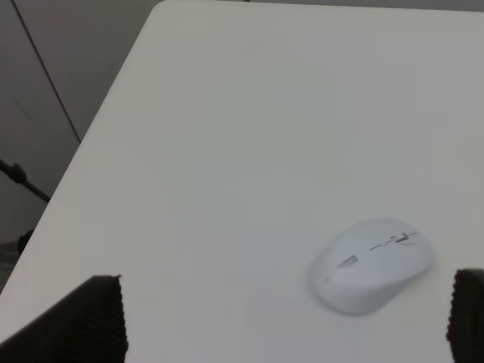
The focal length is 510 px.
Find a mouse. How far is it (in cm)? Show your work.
Pixel: (371, 265)
Edge pixels: (342, 232), (394, 296)
Size in the image = √((394 - 342)² + (296 - 232)²) = 82 px
Physical size ≈ 6.5 cm
Distance = focal length · physical size / size in the image = 510 · 6.5 / 82 = 40.4 cm
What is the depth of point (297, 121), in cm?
50.6
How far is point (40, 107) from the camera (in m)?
0.888
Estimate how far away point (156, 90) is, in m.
0.533
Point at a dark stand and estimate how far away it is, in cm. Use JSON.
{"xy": [17, 175], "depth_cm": 86.0}
